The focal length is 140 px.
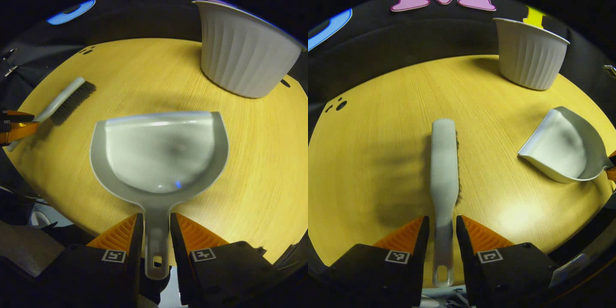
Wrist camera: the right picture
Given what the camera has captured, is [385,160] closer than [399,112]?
Yes

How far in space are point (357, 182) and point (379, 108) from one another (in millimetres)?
212

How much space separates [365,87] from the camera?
342 millimetres

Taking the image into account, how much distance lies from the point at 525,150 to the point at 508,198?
0.10m

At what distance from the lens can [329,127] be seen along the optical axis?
0.26 meters

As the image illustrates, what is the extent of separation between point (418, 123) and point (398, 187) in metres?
0.14

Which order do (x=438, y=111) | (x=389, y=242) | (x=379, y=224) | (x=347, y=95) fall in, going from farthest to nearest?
(x=347, y=95) > (x=438, y=111) > (x=379, y=224) > (x=389, y=242)

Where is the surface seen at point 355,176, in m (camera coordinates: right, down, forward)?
(-0.193, 0.047, 0.191)

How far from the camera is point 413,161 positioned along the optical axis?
0.21m

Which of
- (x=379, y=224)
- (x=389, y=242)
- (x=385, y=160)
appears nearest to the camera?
(x=389, y=242)

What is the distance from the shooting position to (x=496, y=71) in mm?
362

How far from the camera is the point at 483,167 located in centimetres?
20.6

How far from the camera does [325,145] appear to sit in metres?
0.23

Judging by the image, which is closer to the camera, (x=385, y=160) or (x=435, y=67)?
(x=385, y=160)

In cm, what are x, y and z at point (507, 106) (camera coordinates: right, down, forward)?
(10.5, -11.9, 27.5)

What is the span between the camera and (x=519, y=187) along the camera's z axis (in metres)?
0.19

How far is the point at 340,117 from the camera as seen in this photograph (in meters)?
0.27

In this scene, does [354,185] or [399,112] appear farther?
[399,112]

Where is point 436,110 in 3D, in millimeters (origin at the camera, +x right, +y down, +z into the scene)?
(-49, -101, 266)

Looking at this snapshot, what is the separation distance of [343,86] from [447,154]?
526 millimetres

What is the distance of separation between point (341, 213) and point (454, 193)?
0.722 feet

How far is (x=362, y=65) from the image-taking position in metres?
0.27

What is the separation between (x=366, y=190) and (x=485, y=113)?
274 millimetres
